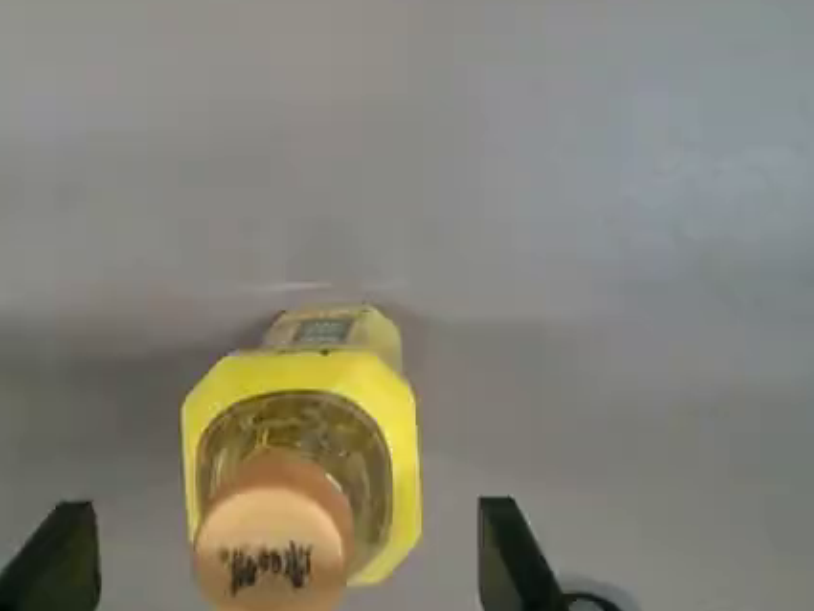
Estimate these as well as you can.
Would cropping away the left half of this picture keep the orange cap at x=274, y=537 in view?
no
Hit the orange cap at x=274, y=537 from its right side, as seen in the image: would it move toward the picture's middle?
no
